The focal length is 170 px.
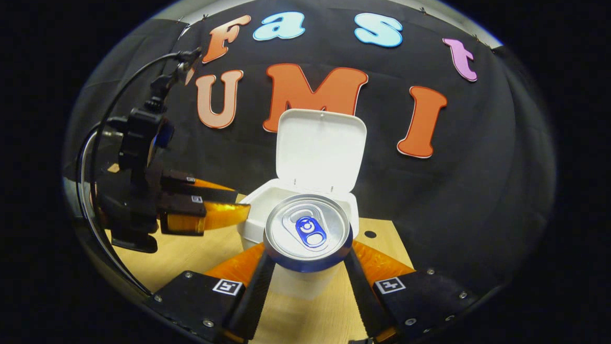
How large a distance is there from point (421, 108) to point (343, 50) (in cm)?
34.6

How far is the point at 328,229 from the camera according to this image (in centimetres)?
11.1

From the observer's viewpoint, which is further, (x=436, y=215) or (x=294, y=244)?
(x=436, y=215)

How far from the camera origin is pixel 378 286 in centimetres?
6.2

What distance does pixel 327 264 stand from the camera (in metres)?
0.10

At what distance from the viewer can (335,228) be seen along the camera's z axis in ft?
0.36

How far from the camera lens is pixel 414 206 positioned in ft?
2.00

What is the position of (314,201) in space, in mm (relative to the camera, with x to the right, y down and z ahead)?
(7, 25, 124)

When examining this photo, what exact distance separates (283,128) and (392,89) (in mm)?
396

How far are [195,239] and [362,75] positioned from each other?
0.85 metres

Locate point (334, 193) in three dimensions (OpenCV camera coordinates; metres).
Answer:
(0.064, 0.056, 0.369)

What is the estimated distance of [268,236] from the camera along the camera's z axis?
4.31 inches

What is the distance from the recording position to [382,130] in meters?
0.51

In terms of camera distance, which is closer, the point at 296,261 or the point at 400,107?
the point at 296,261

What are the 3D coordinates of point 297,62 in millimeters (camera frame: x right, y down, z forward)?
(-30, -434, 471)

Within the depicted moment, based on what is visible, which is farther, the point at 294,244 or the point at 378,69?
the point at 378,69

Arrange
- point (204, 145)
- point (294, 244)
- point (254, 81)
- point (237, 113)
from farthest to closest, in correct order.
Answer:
1. point (204, 145)
2. point (237, 113)
3. point (254, 81)
4. point (294, 244)

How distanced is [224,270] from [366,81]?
0.60m

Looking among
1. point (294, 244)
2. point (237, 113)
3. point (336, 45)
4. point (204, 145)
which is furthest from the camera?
point (204, 145)

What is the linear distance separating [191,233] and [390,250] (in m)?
0.64

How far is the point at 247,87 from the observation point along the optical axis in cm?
55.9

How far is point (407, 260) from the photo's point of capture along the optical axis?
448 mm

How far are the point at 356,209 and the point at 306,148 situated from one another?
181mm
